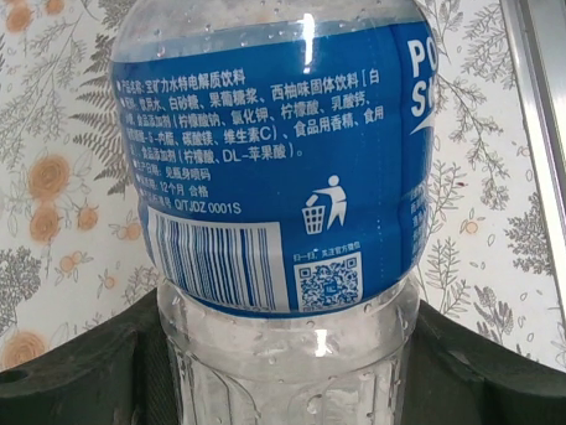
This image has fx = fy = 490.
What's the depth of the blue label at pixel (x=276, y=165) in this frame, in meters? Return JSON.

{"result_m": 0.081}

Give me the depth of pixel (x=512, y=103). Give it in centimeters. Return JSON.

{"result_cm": 33.6}

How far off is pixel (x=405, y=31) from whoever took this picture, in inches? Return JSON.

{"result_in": 3.3}

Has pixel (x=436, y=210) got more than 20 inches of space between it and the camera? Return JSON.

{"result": false}

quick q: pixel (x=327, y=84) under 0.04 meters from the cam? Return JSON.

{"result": false}

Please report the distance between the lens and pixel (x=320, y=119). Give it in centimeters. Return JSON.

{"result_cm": 8.0}

